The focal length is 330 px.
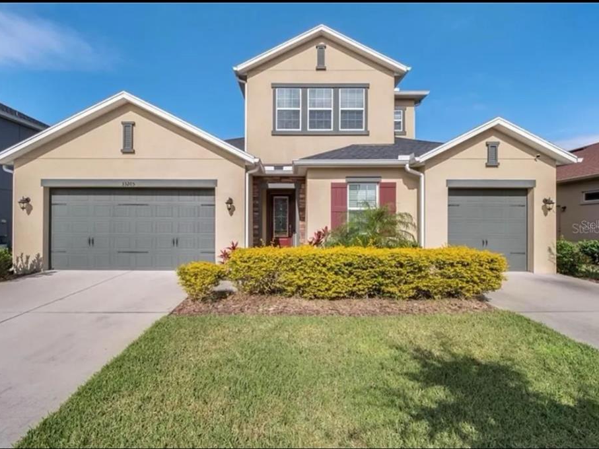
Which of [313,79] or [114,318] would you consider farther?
[313,79]

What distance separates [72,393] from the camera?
3.26 m

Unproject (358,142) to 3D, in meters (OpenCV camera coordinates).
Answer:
(2.31, -3.25, 13.25)

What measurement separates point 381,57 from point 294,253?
1005 cm

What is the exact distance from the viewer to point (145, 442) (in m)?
2.56

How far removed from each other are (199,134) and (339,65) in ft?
21.7

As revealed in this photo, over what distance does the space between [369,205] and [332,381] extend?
7.52m

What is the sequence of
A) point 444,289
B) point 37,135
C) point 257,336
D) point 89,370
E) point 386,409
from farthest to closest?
point 37,135 > point 444,289 > point 257,336 > point 89,370 > point 386,409

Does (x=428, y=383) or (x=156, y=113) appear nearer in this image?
(x=428, y=383)

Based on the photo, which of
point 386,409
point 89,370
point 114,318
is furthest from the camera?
point 114,318

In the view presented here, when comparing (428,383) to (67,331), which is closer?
(428,383)

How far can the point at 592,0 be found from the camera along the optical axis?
7.78 meters

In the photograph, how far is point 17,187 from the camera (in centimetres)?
997

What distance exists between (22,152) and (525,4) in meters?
13.9

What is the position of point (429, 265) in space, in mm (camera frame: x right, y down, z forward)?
(2570, 815, 6681)

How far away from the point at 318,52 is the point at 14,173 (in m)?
11.3

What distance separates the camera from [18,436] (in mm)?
2665

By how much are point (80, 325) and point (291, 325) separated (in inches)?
133

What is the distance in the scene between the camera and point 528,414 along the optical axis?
3.03m

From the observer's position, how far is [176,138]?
10.2m

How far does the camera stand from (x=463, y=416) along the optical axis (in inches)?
116

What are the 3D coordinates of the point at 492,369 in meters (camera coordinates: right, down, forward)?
(2.20, 1.65, 3.87)

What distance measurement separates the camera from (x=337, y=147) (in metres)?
13.2
